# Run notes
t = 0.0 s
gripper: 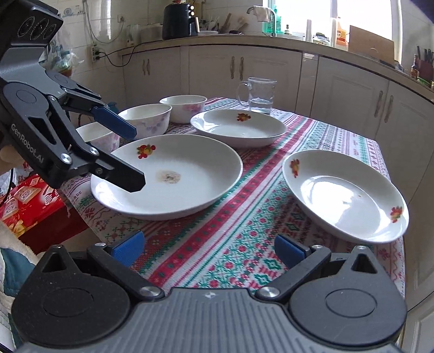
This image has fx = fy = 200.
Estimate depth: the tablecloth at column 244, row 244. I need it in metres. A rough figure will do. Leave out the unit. 0.18
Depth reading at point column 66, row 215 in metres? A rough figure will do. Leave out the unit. 0.41
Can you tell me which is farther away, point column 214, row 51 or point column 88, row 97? point column 214, row 51
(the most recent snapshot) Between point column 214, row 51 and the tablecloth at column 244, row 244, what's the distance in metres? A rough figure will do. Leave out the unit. 1.25
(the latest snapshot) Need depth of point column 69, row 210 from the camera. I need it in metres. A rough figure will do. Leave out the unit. 0.40
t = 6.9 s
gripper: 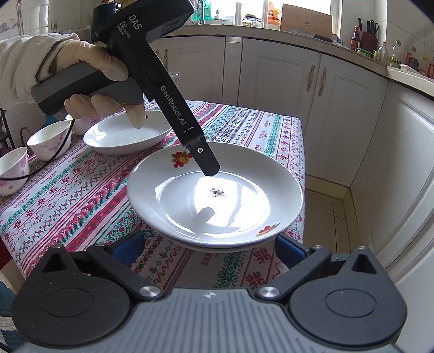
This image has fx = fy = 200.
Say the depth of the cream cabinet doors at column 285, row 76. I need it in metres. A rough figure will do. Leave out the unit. 0.83
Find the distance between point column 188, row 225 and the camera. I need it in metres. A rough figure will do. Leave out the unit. 0.18
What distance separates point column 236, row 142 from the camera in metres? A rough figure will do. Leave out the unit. 0.37
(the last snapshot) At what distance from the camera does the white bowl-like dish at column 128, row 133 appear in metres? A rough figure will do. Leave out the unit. 0.40
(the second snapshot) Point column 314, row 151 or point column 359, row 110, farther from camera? point column 314, row 151
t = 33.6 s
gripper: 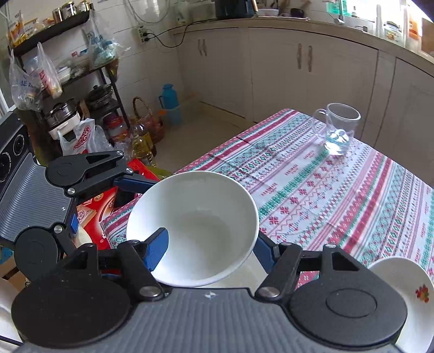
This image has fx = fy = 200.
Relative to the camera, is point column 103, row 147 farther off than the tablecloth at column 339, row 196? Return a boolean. True
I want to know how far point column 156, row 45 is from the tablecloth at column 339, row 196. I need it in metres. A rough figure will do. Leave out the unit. 1.79
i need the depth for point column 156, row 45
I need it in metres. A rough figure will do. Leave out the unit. 1.39
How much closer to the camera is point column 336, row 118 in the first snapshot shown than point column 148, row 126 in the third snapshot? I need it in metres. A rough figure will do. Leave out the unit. 0.57
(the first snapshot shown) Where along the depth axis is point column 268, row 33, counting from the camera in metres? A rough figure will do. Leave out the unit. 1.15
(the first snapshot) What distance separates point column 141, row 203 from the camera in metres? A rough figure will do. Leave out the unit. 0.22
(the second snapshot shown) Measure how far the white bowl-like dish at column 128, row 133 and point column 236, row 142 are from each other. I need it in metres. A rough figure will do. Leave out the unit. 0.23
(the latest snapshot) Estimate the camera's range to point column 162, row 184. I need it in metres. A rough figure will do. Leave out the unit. 0.18
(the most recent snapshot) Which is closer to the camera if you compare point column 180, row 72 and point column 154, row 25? point column 154, row 25
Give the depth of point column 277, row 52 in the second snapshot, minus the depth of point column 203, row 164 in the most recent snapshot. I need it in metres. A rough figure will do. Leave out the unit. 0.34
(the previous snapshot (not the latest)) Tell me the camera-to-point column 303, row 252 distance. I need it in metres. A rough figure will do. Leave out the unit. 0.09
